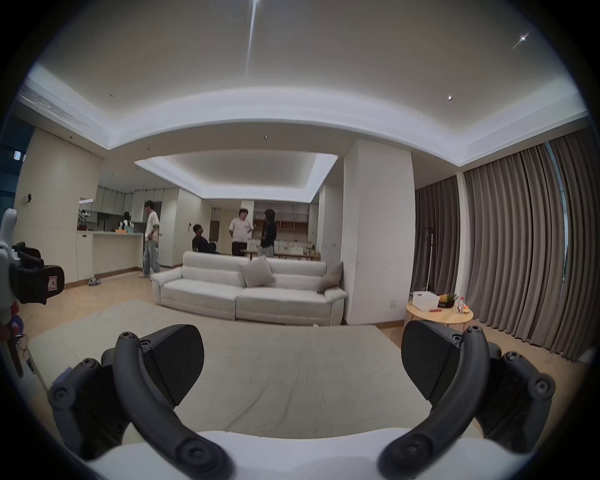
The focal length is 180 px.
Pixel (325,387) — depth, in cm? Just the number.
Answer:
54.7
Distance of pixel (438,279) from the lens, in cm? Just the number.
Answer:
265.9
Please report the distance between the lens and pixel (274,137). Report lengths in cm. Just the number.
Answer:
203.5
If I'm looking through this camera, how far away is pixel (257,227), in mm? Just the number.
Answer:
6033
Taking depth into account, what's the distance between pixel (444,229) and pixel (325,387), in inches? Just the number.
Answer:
136.1
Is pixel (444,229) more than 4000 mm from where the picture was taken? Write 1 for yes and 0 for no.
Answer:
0
